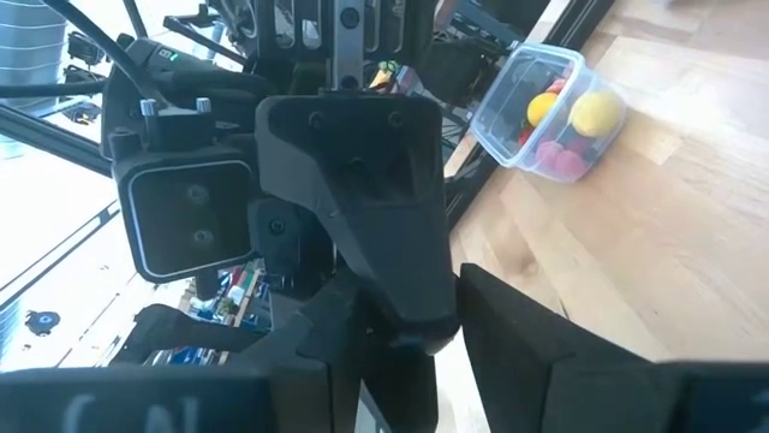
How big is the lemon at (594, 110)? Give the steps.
Actual size: about 4.2 cm
Edge pixels: (594, 92), (594, 136)
Apparent size = 136 - 92 = 44 px
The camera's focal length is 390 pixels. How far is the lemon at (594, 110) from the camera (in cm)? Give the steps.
Distance = focal length * actual size / apparent size = 390 * 4.2 / 44 = 37.2 cm
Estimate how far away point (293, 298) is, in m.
0.152
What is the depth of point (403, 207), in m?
0.101
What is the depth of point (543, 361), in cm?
5.6
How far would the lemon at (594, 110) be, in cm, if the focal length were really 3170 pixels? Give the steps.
Distance = focal length * actual size / apparent size = 3170 * 4.2 / 44 = 302.6 cm
